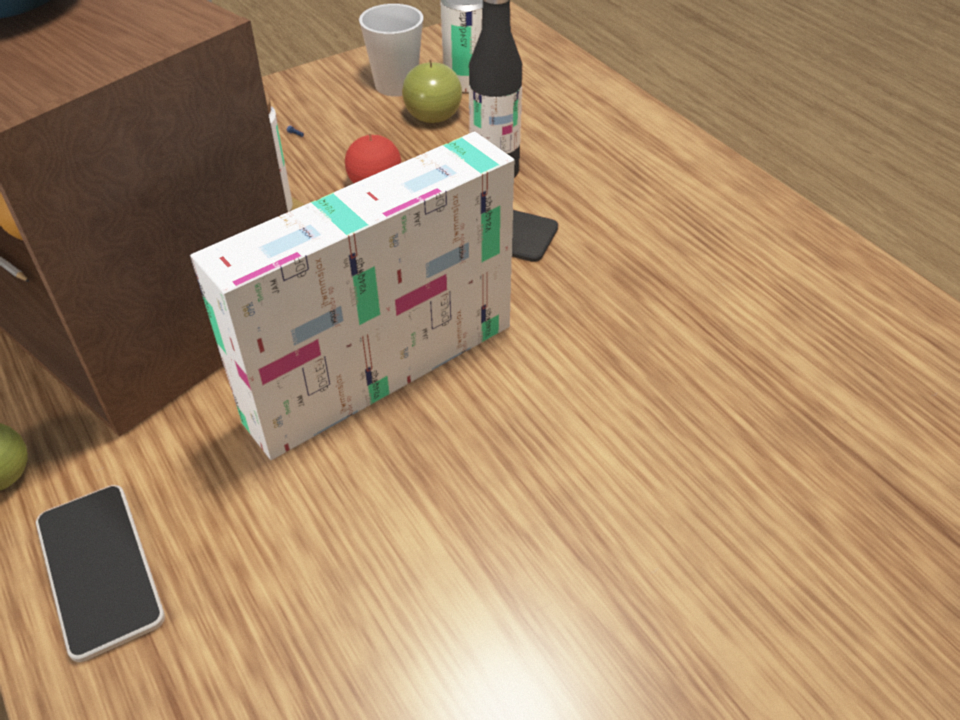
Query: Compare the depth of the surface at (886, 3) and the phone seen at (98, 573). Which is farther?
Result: surface at (886, 3)
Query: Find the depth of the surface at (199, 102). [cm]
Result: 70.9
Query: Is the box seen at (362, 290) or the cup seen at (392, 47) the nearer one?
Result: box
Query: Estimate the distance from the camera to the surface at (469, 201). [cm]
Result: 76.6
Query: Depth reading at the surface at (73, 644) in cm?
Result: 67.3
